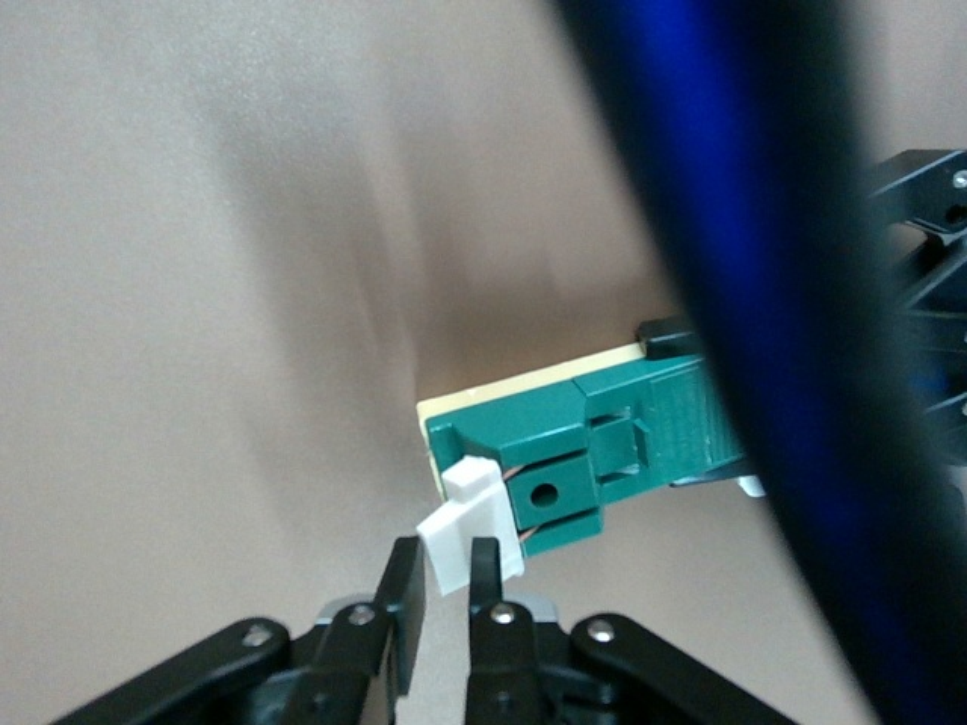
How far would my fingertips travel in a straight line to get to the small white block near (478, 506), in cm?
Approx. 2.3 cm.
